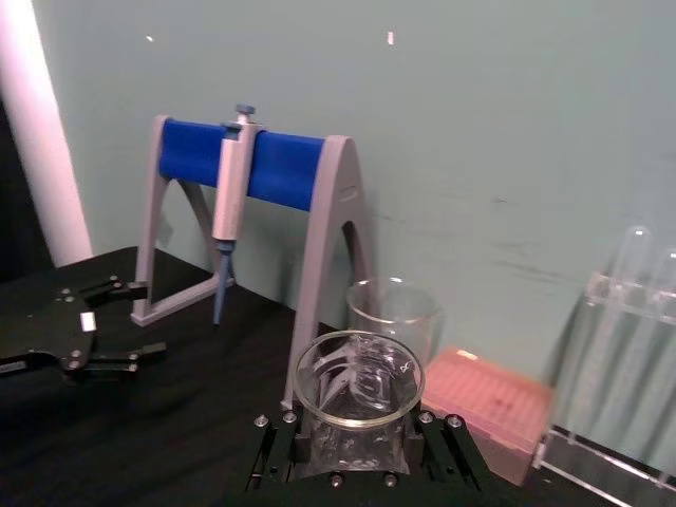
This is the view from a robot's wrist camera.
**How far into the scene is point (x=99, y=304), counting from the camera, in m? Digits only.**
0.39

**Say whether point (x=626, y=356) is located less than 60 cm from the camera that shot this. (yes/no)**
yes

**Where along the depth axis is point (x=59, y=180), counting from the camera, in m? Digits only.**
0.96

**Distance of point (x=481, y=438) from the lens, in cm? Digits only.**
37

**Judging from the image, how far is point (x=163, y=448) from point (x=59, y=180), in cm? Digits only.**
82

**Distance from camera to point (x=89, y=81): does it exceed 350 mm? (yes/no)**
yes

